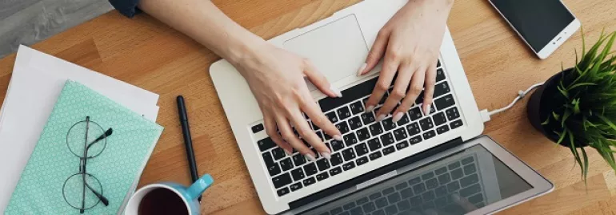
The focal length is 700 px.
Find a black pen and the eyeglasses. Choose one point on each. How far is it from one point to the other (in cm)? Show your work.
Black pen: pixel (187, 139), depth ≈ 94.6 cm
Eyeglasses: pixel (86, 151), depth ≈ 93.8 cm
Difference across the image ≈ 13.6 cm
Depth difference = 94.6 - 93.8 = 0.8 cm
Distance = sqrt(difference across the image^2 + depth difference^2) = sqrt(13.6^2 + 0.8^2) = 13.6 cm
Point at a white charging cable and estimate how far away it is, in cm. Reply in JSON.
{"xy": [515, 100], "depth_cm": 95.3}
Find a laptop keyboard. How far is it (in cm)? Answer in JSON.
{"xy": [360, 135], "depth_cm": 93.7}
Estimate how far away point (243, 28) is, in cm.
94.7
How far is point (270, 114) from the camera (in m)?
0.932
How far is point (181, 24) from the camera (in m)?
0.937
